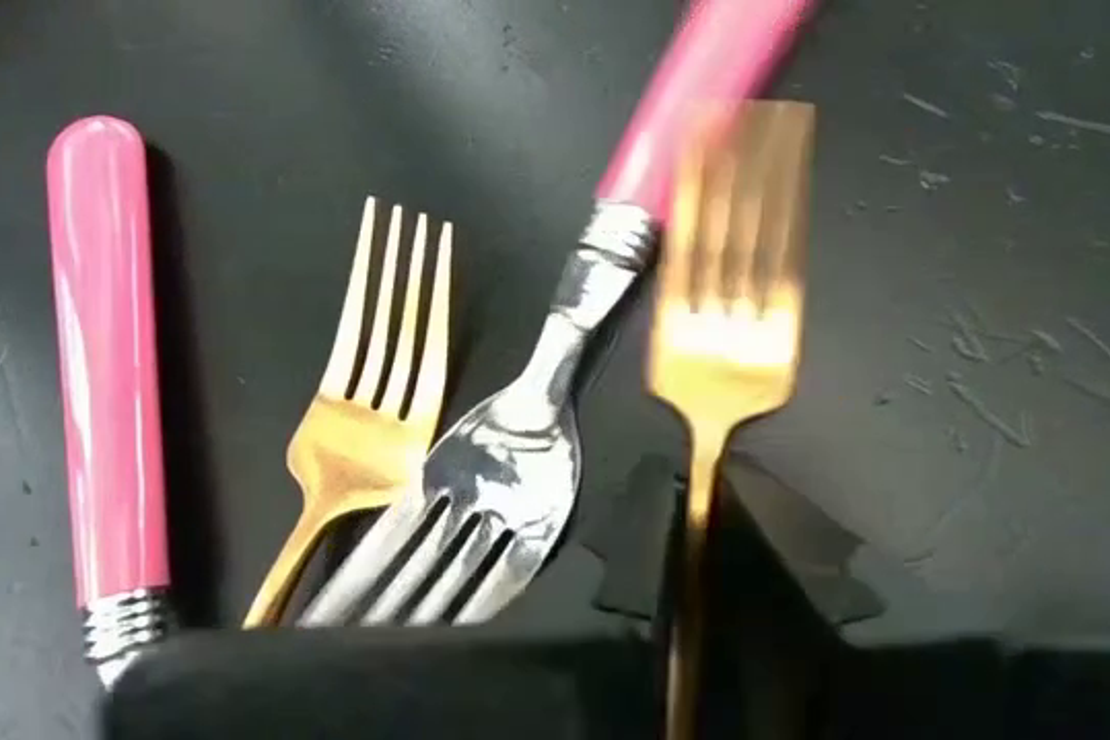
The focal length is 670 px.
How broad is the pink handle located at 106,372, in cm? ~1.7 cm
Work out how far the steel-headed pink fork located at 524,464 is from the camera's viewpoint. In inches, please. ~4.2 in
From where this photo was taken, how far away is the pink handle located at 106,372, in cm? ~11.4 cm
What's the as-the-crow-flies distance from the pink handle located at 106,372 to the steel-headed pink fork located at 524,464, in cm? ~7.6 cm
